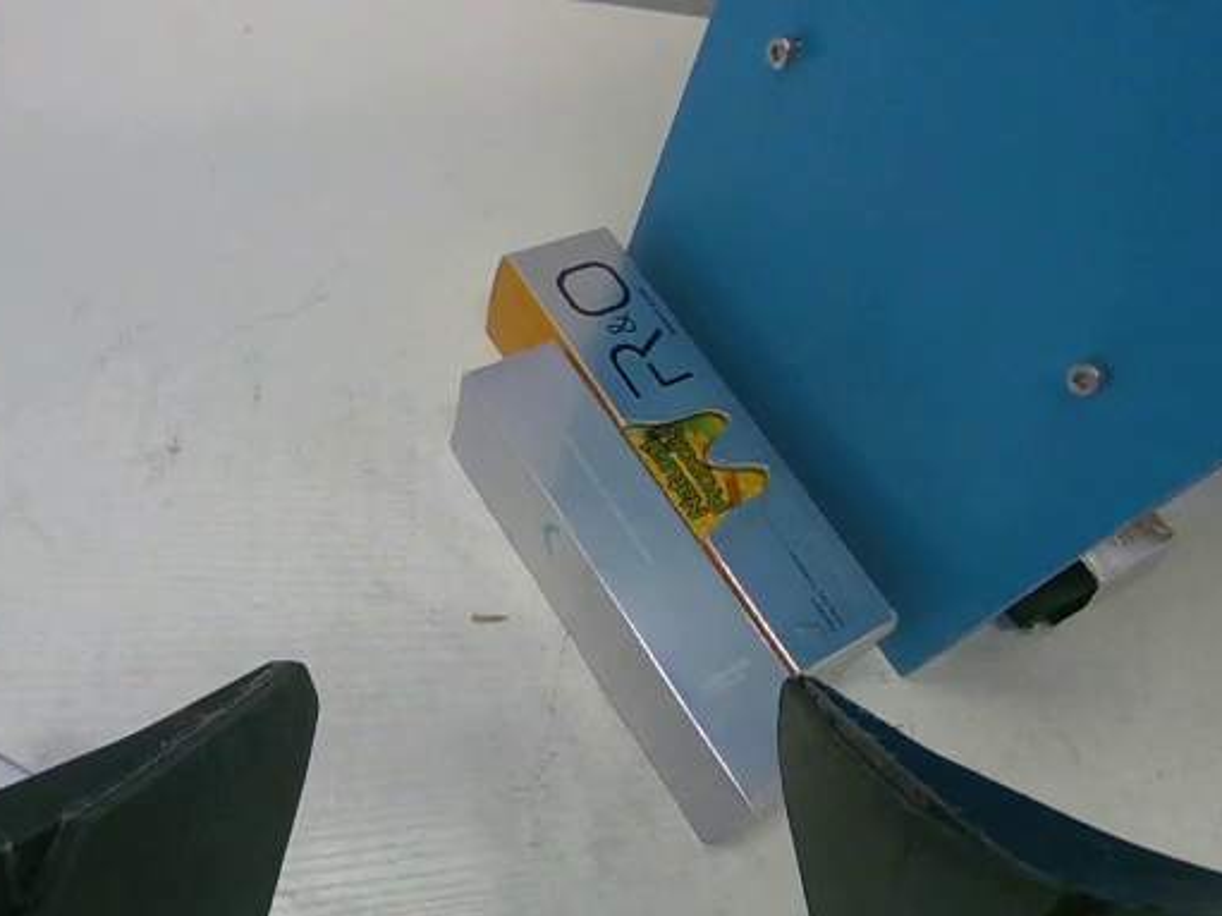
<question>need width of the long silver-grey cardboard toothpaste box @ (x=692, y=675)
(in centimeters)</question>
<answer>Approximately 5 centimeters</answer>
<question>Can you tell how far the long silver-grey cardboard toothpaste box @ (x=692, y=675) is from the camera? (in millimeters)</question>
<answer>Approximately 280 millimeters</answer>
